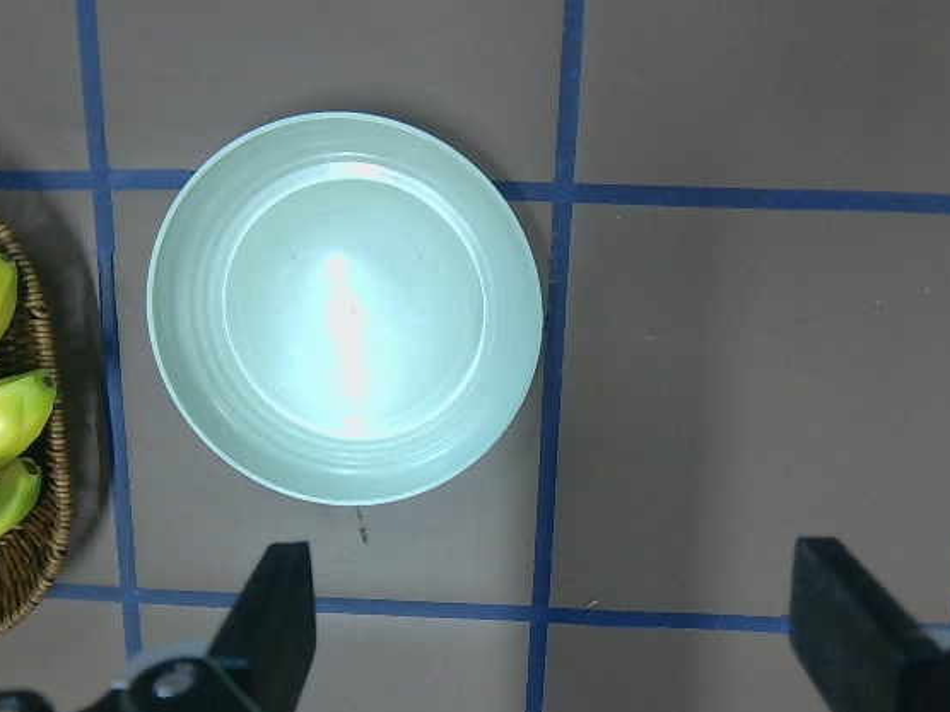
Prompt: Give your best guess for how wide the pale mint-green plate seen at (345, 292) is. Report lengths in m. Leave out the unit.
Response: 0.196

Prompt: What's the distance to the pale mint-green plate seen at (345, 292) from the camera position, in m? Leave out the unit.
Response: 0.414

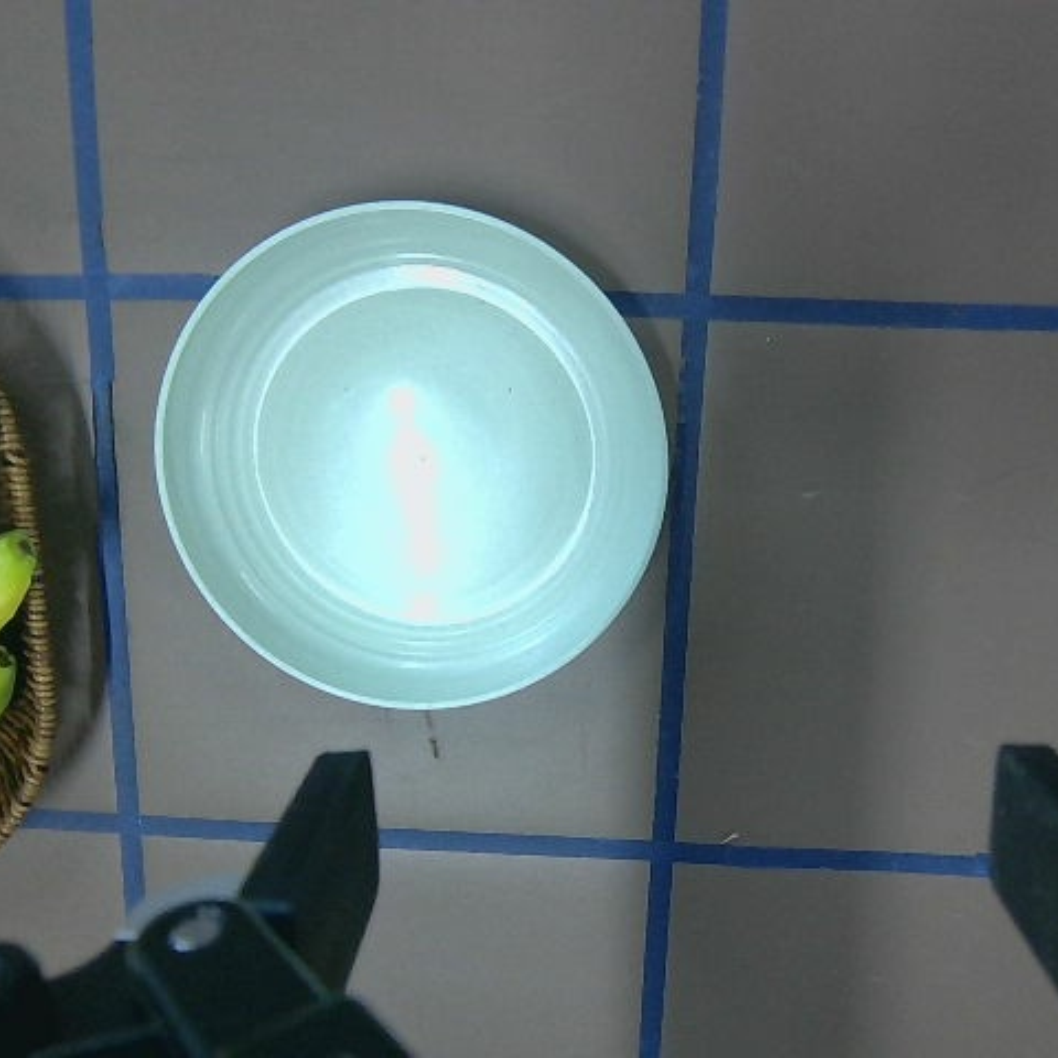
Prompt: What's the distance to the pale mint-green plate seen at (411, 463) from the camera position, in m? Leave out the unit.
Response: 0.415

